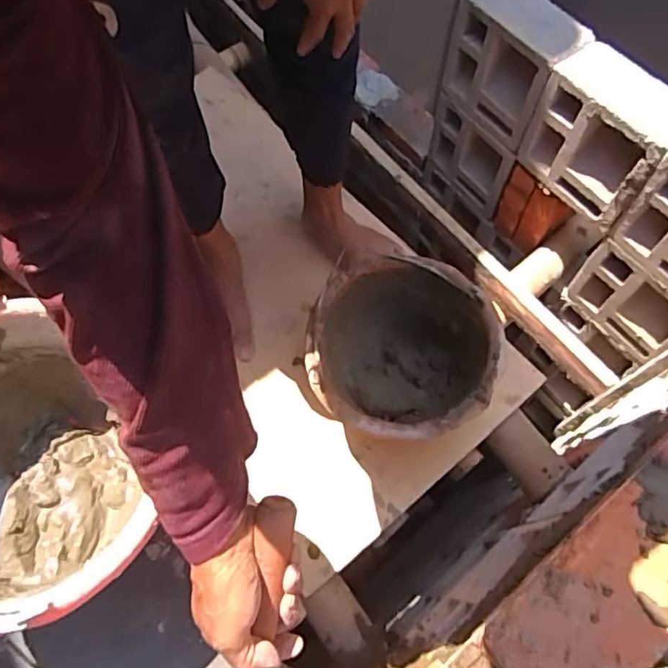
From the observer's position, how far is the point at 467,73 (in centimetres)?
99.3

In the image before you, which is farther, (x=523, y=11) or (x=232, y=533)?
(x=523, y=11)

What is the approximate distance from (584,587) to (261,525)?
0.27m

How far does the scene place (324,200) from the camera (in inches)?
35.73

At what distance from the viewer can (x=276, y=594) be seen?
45.0 cm

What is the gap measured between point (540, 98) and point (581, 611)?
2.332 feet

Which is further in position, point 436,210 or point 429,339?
point 436,210

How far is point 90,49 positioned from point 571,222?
1.03 metres

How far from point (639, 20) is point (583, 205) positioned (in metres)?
1.20

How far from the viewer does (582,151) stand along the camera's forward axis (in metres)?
0.88

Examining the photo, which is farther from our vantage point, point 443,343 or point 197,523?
point 443,343

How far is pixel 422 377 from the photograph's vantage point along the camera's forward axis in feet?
2.80

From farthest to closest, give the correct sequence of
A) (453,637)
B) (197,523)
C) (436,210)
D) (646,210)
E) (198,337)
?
(436,210), (646,210), (453,637), (197,523), (198,337)

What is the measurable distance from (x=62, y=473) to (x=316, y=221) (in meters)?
0.57

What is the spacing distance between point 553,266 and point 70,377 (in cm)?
84.4

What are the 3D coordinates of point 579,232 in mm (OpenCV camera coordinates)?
(466, -196, 1089)

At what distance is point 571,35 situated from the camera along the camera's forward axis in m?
0.82

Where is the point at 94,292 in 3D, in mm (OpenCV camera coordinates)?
(-132, -24, 315)

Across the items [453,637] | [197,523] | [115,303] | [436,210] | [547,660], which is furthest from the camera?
[436,210]

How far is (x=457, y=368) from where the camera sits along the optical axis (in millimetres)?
847

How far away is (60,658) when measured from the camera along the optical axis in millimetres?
525

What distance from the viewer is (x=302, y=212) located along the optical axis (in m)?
1.01

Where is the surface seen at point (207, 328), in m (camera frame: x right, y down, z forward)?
(-0.083, -0.005, 0.374)
